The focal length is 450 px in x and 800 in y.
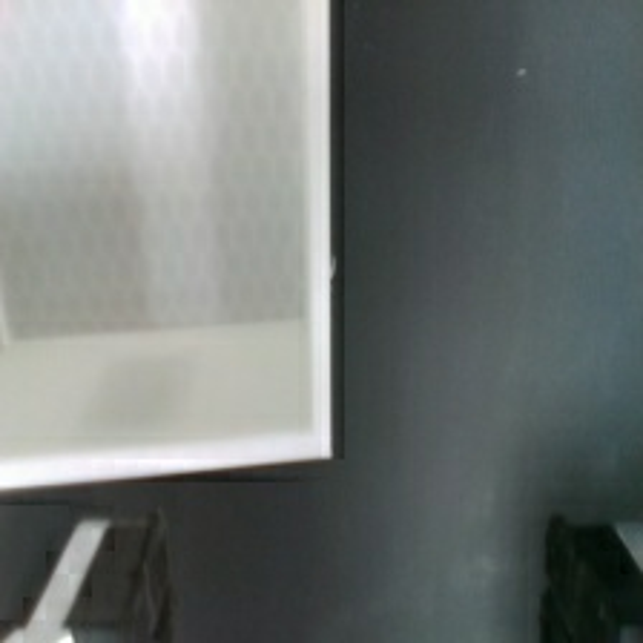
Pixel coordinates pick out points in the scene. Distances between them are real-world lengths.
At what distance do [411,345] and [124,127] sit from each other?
100 mm

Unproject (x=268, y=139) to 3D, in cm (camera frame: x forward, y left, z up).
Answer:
(13.6, 1.7, 3.0)

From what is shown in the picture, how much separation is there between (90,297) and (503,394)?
143 mm

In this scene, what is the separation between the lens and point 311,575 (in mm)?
179

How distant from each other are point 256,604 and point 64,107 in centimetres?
12.0

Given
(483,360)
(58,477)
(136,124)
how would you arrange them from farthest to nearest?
(483,360) → (136,124) → (58,477)

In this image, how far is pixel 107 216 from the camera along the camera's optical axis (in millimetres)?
139

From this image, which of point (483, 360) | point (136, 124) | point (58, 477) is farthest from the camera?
point (483, 360)

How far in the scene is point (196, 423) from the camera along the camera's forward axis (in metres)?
0.12

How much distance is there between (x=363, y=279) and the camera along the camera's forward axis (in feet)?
0.50

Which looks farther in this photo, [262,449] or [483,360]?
[483,360]

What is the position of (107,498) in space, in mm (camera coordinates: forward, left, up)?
(163, 78, -37)

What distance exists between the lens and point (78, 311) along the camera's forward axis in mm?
145

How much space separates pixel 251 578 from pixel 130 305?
7.5 cm

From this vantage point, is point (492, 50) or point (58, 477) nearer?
point (58, 477)

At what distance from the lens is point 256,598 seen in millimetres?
179

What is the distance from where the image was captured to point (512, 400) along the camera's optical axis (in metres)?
0.17

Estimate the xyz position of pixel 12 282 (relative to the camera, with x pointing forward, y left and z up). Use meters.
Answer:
(0.141, 0.097, 0.006)

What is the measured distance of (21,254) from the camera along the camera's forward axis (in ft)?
0.46

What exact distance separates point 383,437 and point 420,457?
1.5 centimetres

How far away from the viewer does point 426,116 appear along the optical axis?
14.1 cm

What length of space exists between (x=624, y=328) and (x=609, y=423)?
2.2 cm

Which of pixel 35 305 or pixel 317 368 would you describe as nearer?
pixel 317 368
